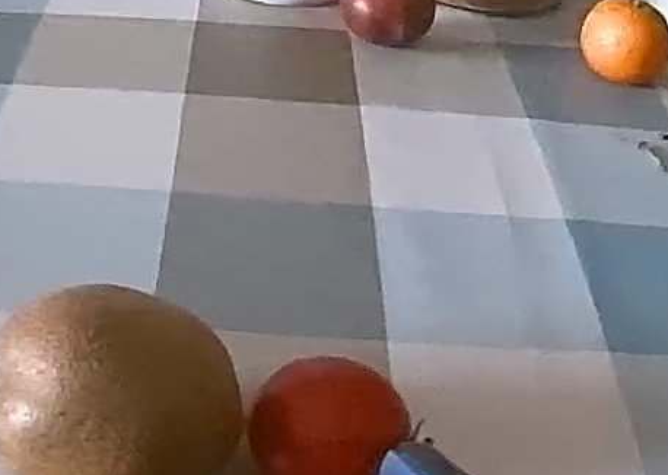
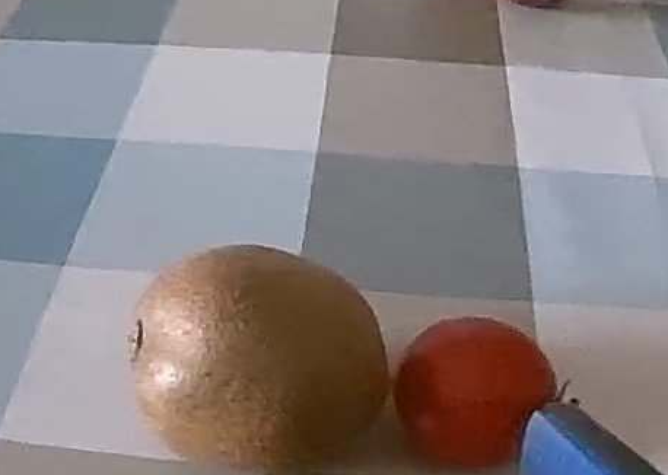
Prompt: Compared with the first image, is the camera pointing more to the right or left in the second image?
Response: left

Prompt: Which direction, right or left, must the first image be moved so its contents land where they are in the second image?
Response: right

